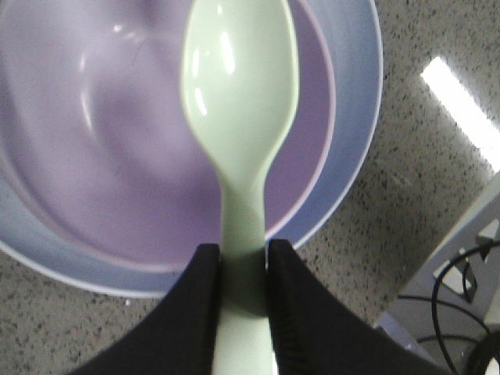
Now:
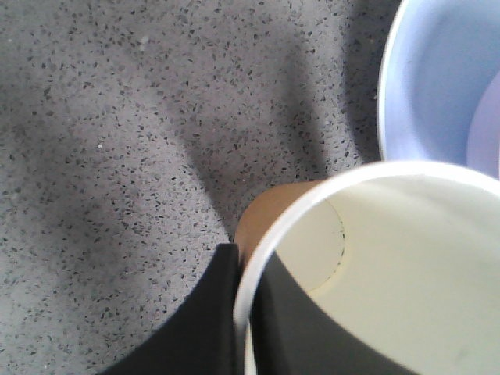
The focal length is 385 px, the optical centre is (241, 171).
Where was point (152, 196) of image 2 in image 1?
out of view
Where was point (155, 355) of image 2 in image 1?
on the gripper
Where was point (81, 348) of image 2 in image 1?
out of view
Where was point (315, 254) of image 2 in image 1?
out of view
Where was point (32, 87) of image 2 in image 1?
out of view
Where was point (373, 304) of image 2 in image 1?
out of view
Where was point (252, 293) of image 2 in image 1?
moved
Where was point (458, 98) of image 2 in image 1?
[48, 73]
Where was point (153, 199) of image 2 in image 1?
out of view
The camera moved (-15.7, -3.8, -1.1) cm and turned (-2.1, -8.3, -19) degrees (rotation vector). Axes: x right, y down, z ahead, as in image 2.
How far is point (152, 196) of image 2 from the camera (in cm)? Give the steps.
In image 1: out of view, so can't triangulate
Estimated depth ≈ 21.2 cm
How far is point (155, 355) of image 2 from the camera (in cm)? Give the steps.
In image 1: it moves with the camera, so can't triangulate
Estimated depth ≈ 6.4 cm
